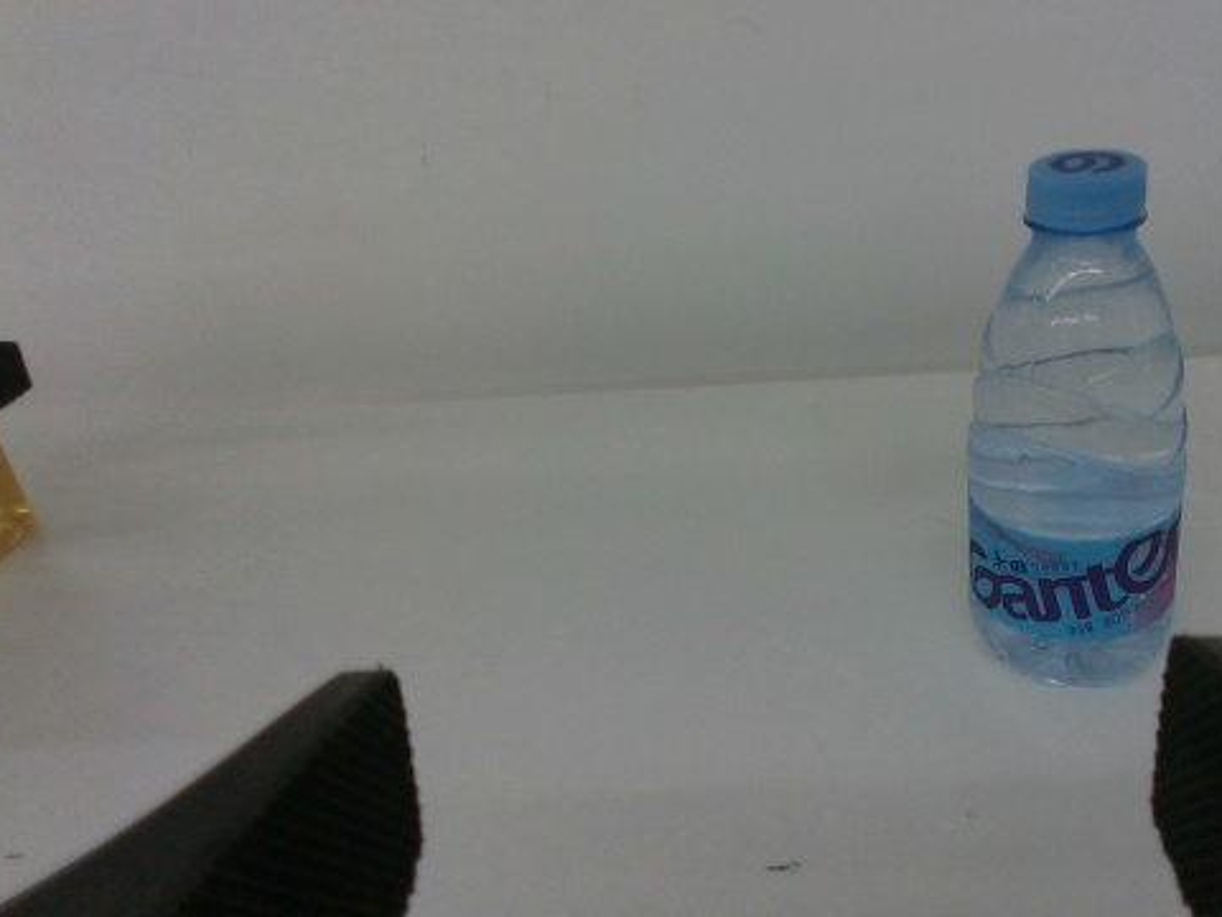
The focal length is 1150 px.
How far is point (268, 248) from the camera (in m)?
0.641
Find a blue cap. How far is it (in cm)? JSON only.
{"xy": [1088, 182], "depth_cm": 30.7}
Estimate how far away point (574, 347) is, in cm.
66.4
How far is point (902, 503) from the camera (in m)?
0.495
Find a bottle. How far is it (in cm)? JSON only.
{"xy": [1078, 436], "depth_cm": 32.8}
